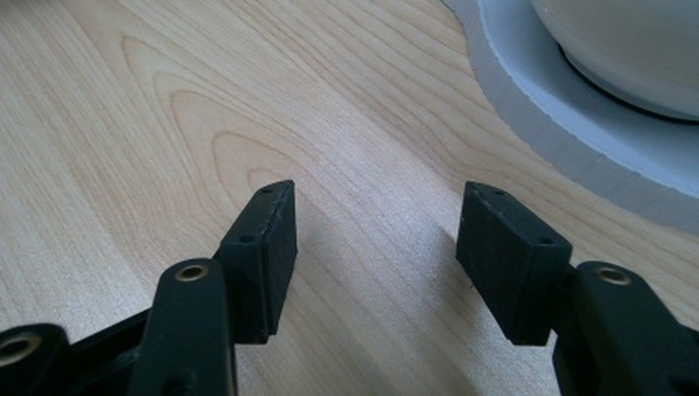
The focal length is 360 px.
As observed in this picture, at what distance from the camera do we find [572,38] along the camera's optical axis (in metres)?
0.10

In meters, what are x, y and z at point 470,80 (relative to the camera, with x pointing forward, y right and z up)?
(0.144, 0.049, 0.047)

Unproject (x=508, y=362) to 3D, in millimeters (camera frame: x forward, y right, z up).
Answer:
(92, 41, -43)

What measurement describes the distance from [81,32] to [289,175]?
12.3 cm

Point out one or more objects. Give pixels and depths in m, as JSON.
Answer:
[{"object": "bowl", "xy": [625, 50], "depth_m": 0.089}]

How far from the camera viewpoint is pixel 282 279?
0.261 ft

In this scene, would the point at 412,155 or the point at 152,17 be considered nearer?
the point at 412,155

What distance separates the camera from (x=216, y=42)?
0.506ft

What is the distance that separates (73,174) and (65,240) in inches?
0.98

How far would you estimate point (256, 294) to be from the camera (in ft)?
0.23

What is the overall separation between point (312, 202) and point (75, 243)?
0.07m

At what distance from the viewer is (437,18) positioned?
16.3 centimetres

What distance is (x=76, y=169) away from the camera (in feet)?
0.40

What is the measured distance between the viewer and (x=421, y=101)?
0.14m

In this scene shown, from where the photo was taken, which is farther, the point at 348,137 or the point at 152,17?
the point at 152,17

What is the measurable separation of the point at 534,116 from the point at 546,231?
6.6 centimetres

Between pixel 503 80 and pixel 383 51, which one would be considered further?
pixel 383 51

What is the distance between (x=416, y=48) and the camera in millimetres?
153
